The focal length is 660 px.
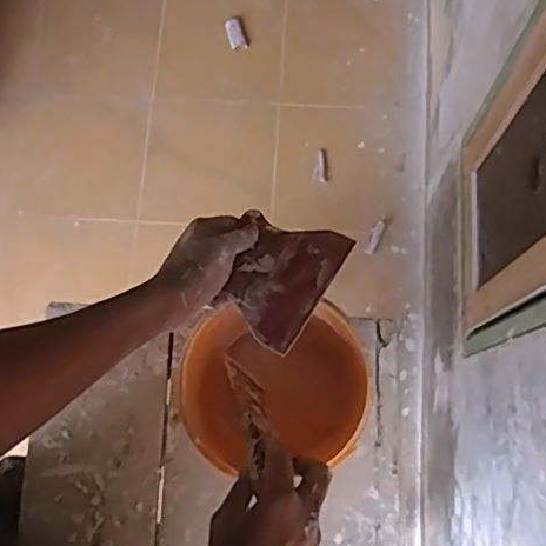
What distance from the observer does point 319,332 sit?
2.287 ft

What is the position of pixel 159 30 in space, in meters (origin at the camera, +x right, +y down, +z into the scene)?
(-0.347, -0.744, 1.991)

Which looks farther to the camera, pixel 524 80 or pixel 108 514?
pixel 524 80

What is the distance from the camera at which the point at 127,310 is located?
494 mm

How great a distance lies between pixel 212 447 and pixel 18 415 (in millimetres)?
200

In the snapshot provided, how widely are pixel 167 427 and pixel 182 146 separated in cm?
137.3

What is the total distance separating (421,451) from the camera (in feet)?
5.51

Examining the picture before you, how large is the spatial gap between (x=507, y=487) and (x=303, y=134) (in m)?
1.21

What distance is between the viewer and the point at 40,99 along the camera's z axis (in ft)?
6.49

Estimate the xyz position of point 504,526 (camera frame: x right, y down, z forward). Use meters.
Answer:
(0.351, 0.384, 1.015)

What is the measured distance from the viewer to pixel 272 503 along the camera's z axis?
46.0 centimetres

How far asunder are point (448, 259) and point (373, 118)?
566 mm

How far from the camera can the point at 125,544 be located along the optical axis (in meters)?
0.69

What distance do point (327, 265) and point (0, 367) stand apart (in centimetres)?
27.5

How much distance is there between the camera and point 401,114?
1.86 meters

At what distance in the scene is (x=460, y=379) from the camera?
1346 mm

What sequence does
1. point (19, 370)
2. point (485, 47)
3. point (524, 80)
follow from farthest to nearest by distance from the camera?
point (485, 47), point (524, 80), point (19, 370)

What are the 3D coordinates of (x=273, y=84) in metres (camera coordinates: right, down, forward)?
(0.002, -0.568, 1.958)

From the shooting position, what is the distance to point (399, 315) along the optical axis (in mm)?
1824

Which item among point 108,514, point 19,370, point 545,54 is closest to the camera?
point 19,370

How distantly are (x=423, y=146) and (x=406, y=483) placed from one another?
90.5 centimetres

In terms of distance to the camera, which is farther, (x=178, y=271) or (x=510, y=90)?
(x=510, y=90)

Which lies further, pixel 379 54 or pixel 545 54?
pixel 379 54
